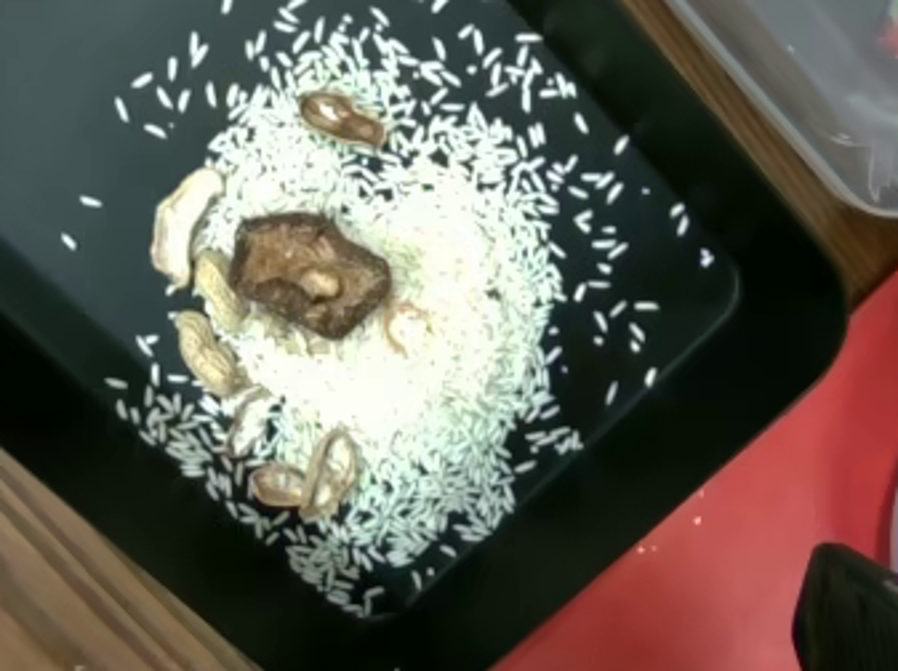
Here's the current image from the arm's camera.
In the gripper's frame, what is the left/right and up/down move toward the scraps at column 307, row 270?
left by 0.8 inches, then down by 1.1 inches
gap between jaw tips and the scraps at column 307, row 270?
5.7 inches
